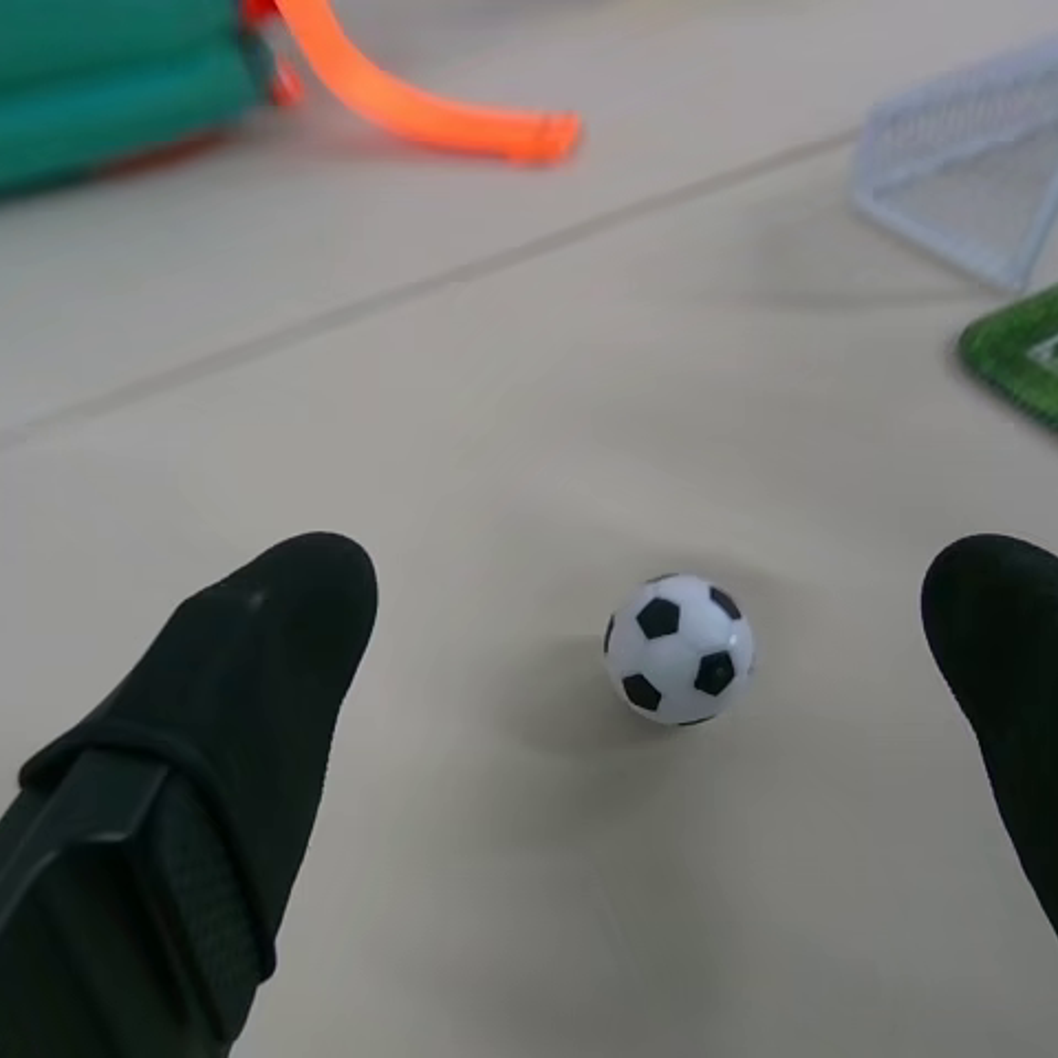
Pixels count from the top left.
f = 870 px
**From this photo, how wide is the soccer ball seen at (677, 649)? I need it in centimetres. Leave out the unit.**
2.3

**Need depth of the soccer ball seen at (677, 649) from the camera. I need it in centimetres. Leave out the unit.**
13.3

